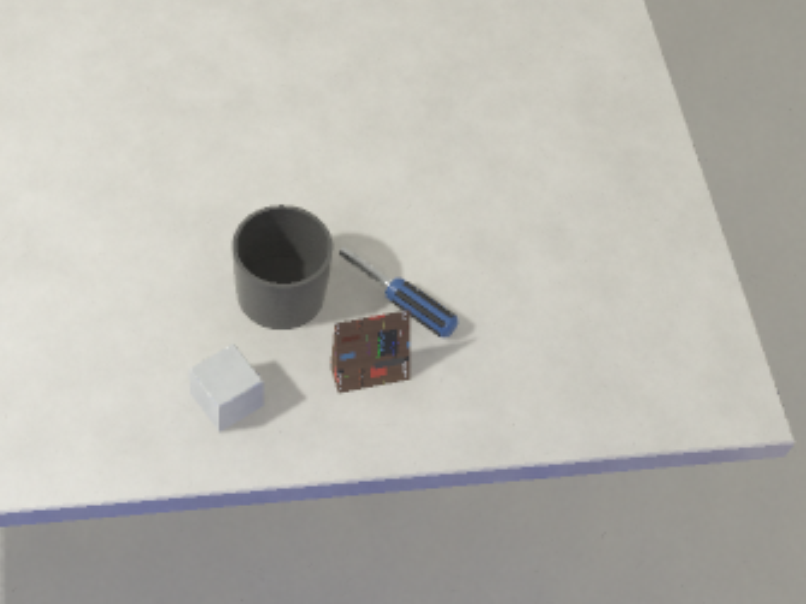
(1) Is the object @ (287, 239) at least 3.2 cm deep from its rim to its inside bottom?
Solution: yes
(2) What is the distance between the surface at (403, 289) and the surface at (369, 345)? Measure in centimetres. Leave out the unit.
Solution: 7.8
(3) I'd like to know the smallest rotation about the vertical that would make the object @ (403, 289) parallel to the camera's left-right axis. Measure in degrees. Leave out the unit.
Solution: 38
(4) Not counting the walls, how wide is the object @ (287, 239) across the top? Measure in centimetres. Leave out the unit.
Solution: 7.6
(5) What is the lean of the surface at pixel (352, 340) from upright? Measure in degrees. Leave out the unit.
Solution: 21
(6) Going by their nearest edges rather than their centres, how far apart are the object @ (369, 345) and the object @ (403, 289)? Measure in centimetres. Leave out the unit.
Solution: 2.8
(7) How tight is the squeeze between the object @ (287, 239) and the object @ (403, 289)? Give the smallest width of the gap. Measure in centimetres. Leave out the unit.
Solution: 2.1
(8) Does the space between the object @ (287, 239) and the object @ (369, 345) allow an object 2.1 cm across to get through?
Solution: yes
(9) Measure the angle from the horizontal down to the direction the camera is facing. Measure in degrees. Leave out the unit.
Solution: 56
